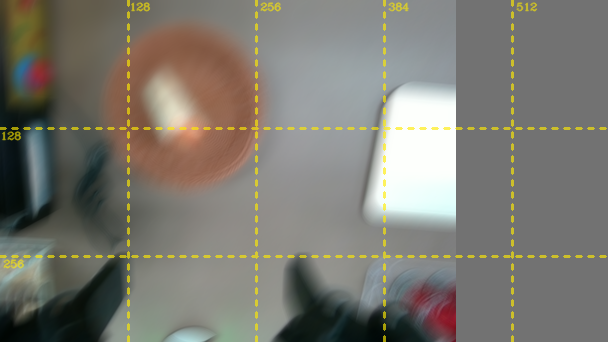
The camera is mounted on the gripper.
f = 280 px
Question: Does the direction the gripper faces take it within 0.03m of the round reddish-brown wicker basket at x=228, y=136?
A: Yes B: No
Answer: B

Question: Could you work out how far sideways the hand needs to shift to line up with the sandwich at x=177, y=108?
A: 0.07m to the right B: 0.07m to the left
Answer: B

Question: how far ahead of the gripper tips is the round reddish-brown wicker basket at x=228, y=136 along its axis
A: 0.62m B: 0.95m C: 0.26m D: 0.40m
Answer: D

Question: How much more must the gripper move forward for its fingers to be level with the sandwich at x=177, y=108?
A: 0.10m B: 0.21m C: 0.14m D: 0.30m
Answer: D

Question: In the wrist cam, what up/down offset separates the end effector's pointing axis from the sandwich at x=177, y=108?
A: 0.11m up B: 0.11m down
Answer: A

